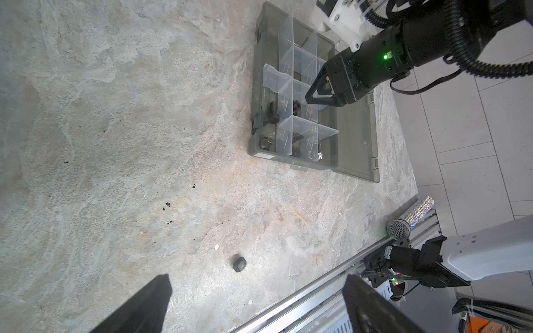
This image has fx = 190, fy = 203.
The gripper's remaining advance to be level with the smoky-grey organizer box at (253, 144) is 10.5 in.
